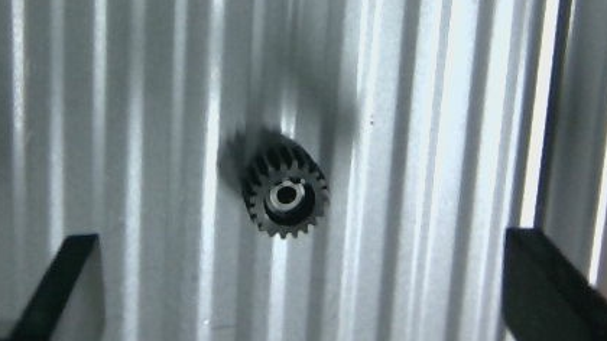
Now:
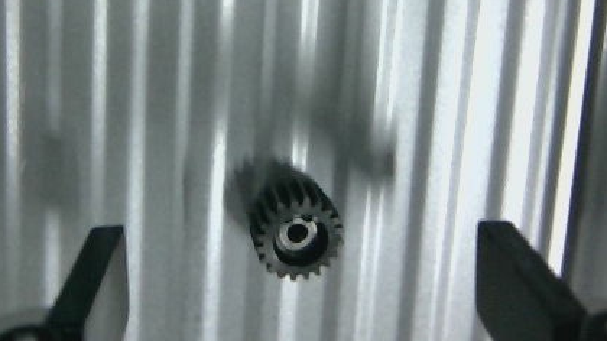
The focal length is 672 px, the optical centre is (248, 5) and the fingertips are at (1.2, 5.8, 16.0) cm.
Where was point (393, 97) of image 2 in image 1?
[375, 68]
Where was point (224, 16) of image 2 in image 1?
out of view
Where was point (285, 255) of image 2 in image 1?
[275, 215]
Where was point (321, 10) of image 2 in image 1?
out of view
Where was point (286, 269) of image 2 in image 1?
[277, 228]
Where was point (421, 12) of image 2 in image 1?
out of view
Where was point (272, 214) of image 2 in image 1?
[262, 177]
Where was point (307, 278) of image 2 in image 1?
[295, 236]
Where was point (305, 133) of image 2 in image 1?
[293, 102]
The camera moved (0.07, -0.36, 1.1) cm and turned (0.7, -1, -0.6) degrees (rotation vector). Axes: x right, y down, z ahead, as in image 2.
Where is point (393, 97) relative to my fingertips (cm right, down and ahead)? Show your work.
Match in image 1: (375, 68)
Lens distortion: small
Without the rotation = (375, 68) rotated by (-0.7, 1, 0.6) degrees = (387, 78)
Parallax in y = 78 − 97 = -19 px
Pixels from centre = 78 − 5 = 73 px
Depth = (focal length × move down − pixels from centre × move ahead) ÷ parallax = (672 × (-0.36) − 73 × 1.1) ÷ (-19) = (-241.92 − 80.3) ÷ (-19) = -322.22 ÷ (-19) = 17.0 cm
Right of the camera = (x − centre x) × depth ÷ focal length = (393 − 248) × 17.0 ÷ 672 = 3.7 cm
Down from the camera = (y − centre y) × depth ÷ focal length = (97 − 5) × 17.0 ÷ 672 = 2.3 cm
From the fingertips = (right, down, depth) − fingertips = (3.7, 2.3, 17.0) − (1.2, 5.8, 16.0) = (2.5, -3.5, 1.0) cm
If I closed now, would that point be between the fingertips? no
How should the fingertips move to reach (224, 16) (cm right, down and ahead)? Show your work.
Match in image 1: out of view, so can't triangulate
Depth ≈ 15.9 cm
Right of the camera = (x − centre x) × depth ÷ focal length = (224 − 248) × 15.9 ÷ 672 = -0.6 cm
Down from the camera = (y − centre y) × depth ÷ focal length = (16 − 5) × 15.9 ÷ 672 = 0.3 cm
From the fingertips = (right, down, depth) − fingertips = (-0.6, 0.3, 15.9) − (1.2, 5.8, 16.0) = (-1.8, -5.5, -0.1) cm
If I closed now, would that point be between the fingertips? no
